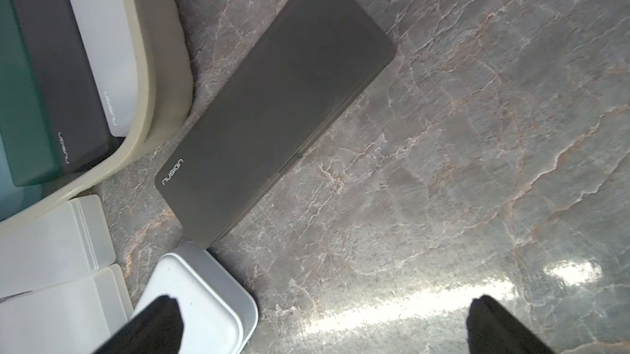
Q: Based on this wrist cam shot, is the green case at (22, 117) left of where the TCP is now? True or false?
A: true
Q: How much approach distance remains between the fingertips and the green case at (22, 117)? A rough figure will do. Spell it out.
A: twenty centimetres
